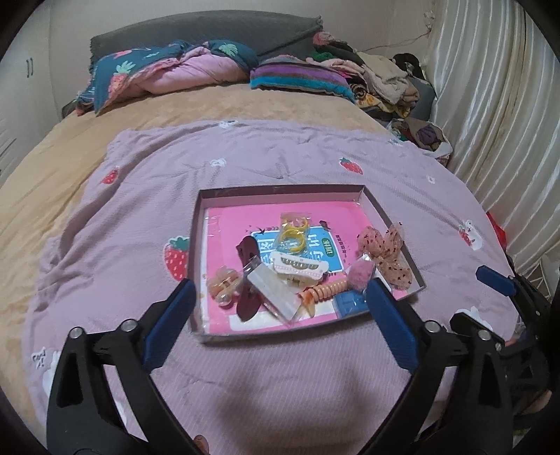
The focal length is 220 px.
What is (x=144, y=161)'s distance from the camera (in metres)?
0.41

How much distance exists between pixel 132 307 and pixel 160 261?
7.8 centimetres

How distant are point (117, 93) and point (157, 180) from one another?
0.93 meters

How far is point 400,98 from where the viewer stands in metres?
1.36

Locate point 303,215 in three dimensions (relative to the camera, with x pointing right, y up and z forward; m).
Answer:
(0.038, 0.013, 0.349)

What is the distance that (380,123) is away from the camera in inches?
59.27

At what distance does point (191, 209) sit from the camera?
1.109ft

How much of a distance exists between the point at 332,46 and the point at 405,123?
92.0 cm

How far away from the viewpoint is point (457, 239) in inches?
14.55

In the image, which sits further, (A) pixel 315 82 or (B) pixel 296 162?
(A) pixel 315 82

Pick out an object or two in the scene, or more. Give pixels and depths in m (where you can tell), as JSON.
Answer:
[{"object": "lilac quilt", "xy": [280, 367], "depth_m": 0.198}, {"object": "shallow dark box", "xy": [280, 188], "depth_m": 0.360}, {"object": "pink mesh bow", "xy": [389, 252]}, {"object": "orange spiral tie", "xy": [323, 290]}, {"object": "clear packet", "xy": [271, 290]}, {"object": "fluffy pink clip", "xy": [360, 273], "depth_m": 0.236}]

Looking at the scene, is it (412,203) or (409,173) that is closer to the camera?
(412,203)

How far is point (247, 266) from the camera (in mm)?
241

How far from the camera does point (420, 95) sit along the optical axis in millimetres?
1350

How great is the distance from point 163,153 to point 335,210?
40.5 cm

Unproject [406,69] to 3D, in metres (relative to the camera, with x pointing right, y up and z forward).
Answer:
(1.206, 1.462, 1.389)

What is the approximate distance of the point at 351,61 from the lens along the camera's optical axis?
1343mm

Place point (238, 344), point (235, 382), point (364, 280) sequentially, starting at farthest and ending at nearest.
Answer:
1. point (364, 280)
2. point (238, 344)
3. point (235, 382)
